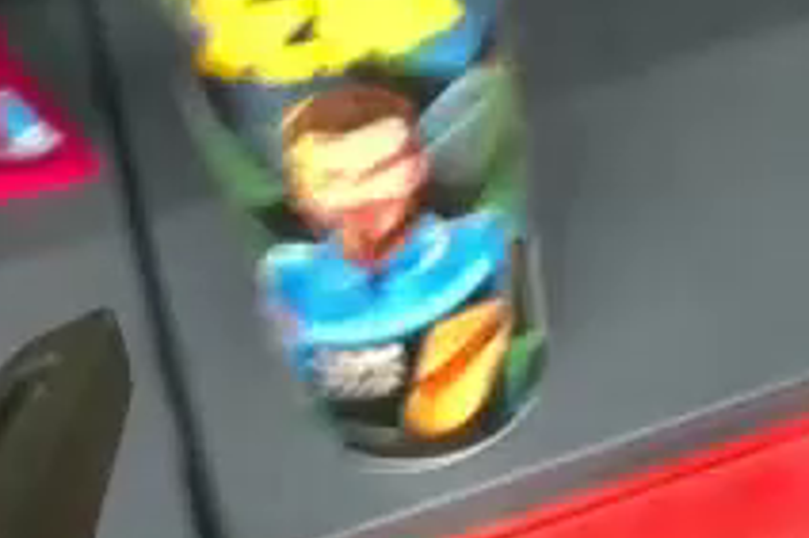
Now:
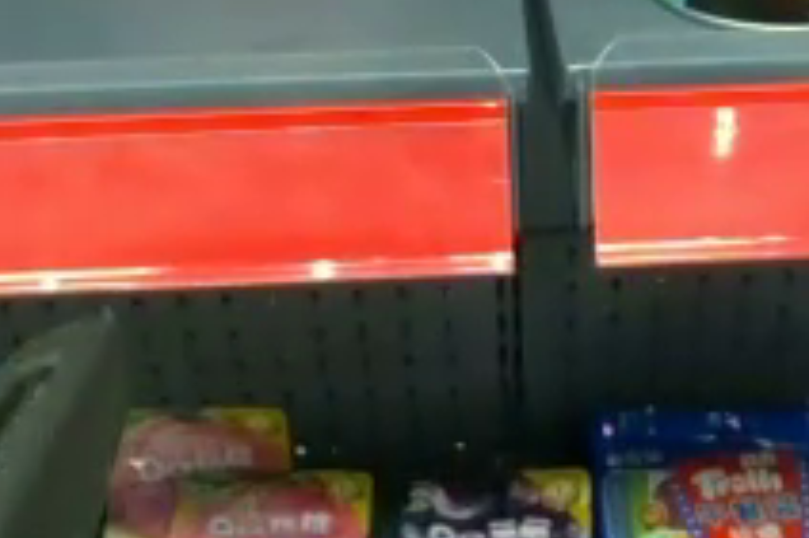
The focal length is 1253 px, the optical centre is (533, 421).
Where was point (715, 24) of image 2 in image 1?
[374, 463]
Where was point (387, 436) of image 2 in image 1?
out of view
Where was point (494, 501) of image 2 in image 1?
out of view
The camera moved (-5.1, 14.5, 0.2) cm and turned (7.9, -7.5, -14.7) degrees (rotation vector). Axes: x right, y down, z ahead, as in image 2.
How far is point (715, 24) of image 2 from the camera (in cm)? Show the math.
Same point in image 1: (374, 463)
Lens distortion: small
Corrected for the turn = (374, 463) rotated by (-7.9, 7.5, 14.7) degrees = (509, 614)
Shift in y = 614 - 24 = 590 px
Pixels from centre = 614 - 421 = 193 px
Depth = (focal length * move down - pixels from centre * move ahead) / shift = (1253 * 14.5 - 193 * 0.2) / 590 = (18168.5 - 38.6) / 590 = 18129.9 / 590 = 30.7 cm
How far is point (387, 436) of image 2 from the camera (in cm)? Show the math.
Same point in image 1: out of view, so can't triangulate
Depth by eye: about 73.3 cm
